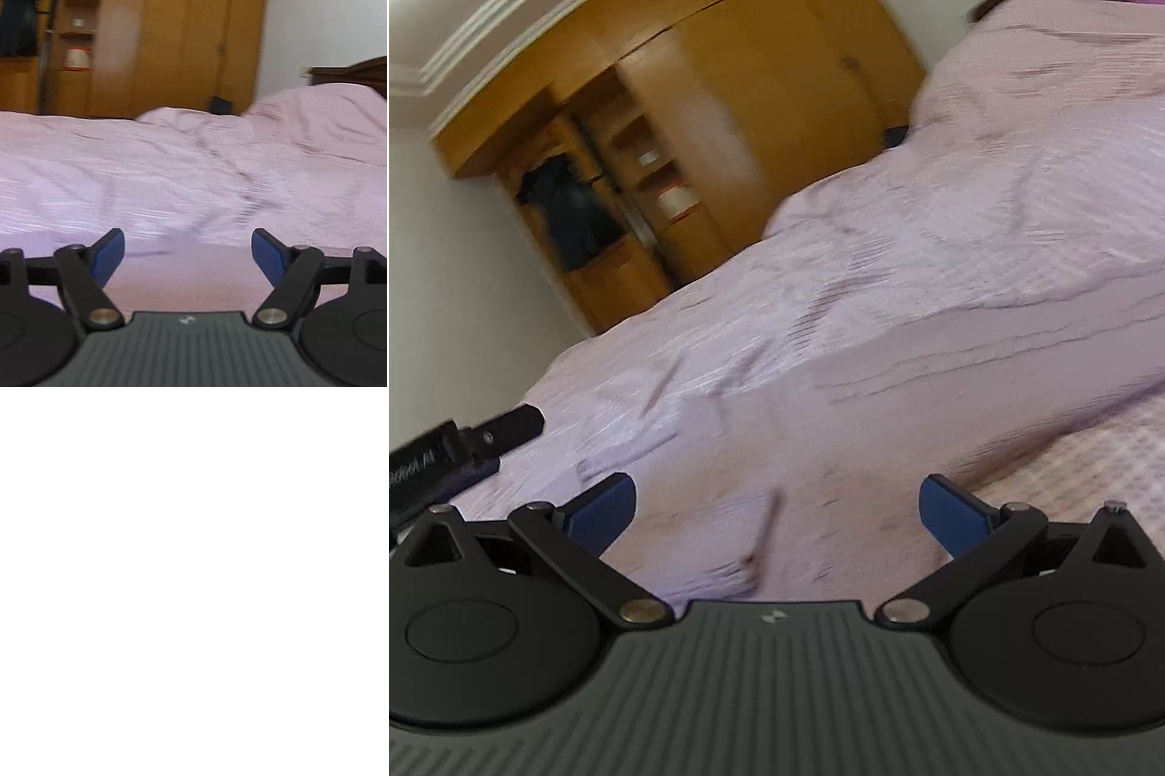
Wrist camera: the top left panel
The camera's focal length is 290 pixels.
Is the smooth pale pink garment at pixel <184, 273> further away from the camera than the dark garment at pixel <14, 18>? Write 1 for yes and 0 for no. 0
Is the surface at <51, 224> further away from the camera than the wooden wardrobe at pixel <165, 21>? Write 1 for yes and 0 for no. 0
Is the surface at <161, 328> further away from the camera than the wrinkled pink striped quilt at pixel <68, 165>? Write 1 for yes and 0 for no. 0
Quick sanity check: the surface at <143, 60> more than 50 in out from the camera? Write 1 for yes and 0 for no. 1
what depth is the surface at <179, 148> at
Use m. around 0.924 m
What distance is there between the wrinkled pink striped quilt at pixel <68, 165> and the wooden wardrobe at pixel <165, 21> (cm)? around 267.5 cm
